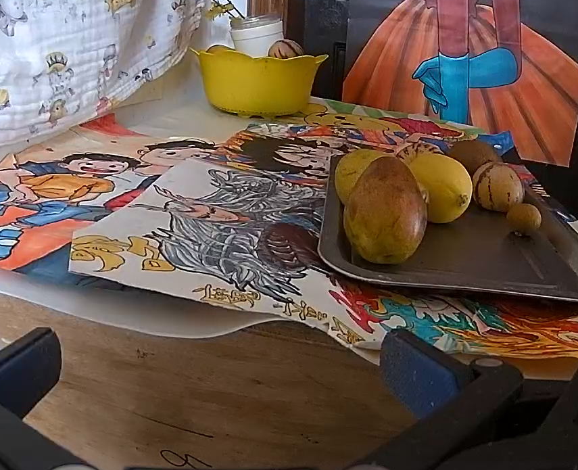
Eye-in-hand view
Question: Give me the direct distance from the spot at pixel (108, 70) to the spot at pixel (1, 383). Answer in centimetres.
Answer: Roughly 47.9 centimetres in a straight line.

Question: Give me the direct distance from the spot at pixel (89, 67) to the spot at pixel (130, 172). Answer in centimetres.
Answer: Roughly 12.4 centimetres in a straight line.

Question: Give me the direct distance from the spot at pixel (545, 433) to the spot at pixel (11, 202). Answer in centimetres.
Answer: Roughly 35.0 centimetres in a straight line.

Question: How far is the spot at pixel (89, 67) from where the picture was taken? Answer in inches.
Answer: I'd estimate 18.0 inches.

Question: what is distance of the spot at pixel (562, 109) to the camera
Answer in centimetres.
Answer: Estimated at 105.5 centimetres.

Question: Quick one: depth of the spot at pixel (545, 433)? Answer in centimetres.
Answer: It's about 6.8 centimetres away.

